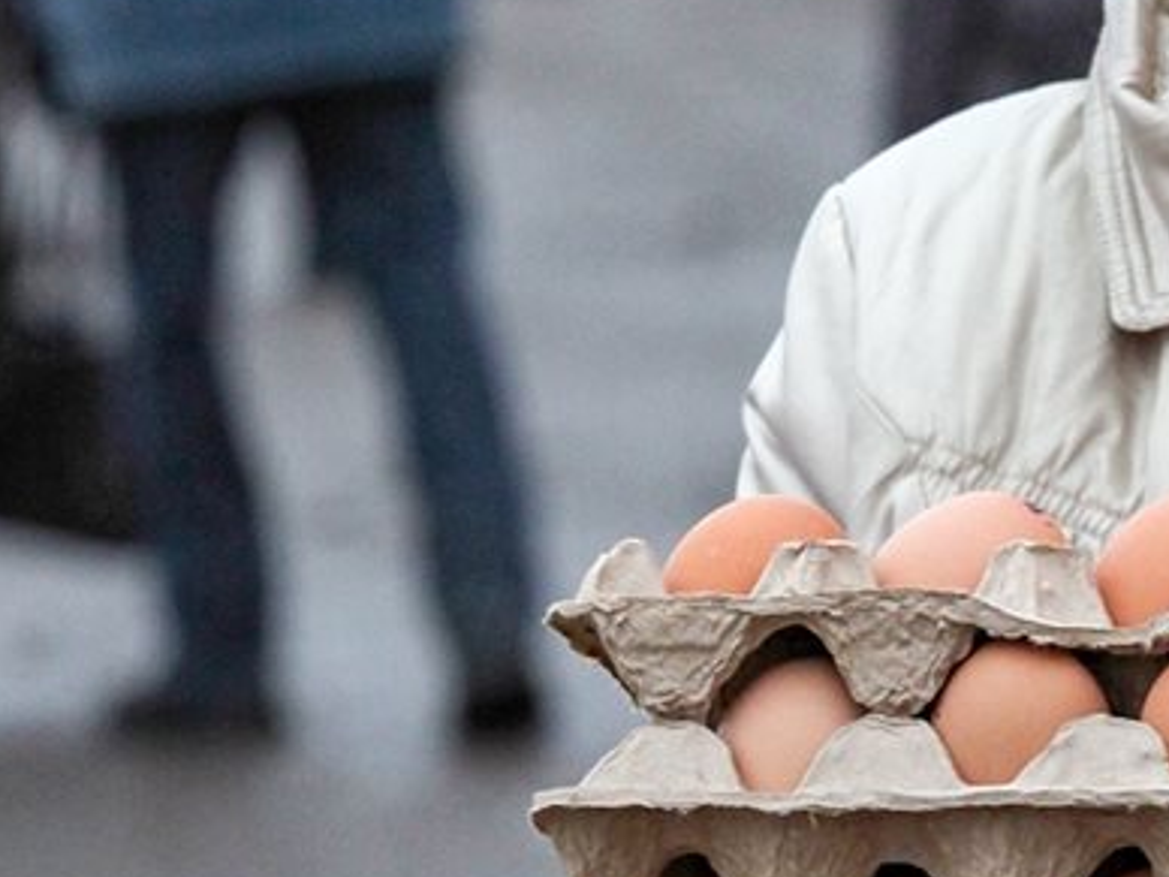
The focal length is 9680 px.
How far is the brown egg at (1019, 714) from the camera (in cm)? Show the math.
Edges: (952, 764), (1085, 666)
True size: about 3.5 cm
Size in the image = sqrt((1085 - 952)^2 + (764 - 666)^2) = 165 px
Depth = focal length * true size / size in the image = 9680 * 3.5 / 165 = 205.3 cm
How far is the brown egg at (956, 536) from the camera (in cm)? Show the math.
Edges: (880, 585), (1034, 507)
True size: about 3.7 cm
Size in the image = sqrt((1034 - 880)^2 + (585 - 507)^2) = 173 px
Depth = focal length * true size / size in the image = 9680 * 3.7 / 173 = 207.0 cm
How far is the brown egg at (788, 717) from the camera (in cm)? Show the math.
Edges: (833, 666), (739, 778)
True size: about 3.1 cm
Size in the image = sqrt((833 - 739)^2 + (778 - 666)^2) = 146 px
Depth = focal length * true size / size in the image = 9680 * 3.1 / 146 = 205.5 cm
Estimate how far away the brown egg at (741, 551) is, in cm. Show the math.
Edges: (665, 590), (814, 503)
True size: about 3.7 cm
Size in the image = sqrt((814 - 665)^2 + (590 - 503)^2) = 173 px
Depth = focal length * true size / size in the image = 9680 * 3.7 / 173 = 207.0 cm
